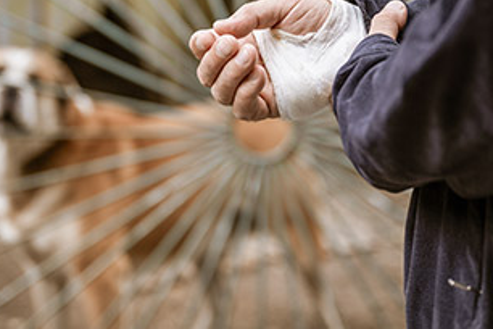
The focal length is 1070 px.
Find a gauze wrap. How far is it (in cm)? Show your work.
Position in the image: (310, 58)
Opposite edges: (277, 110), (353, 5)
Apparent size = sqrt((353 - 277)^2 + (110 - 5)^2) = 130 px
Actual size: about 9.5 cm
Depth = focal length * actual size / apparent size = 1070 * 9.5 / 130 = 78.2 cm
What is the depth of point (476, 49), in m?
0.60
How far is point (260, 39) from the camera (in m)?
0.81
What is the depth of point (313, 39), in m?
0.79
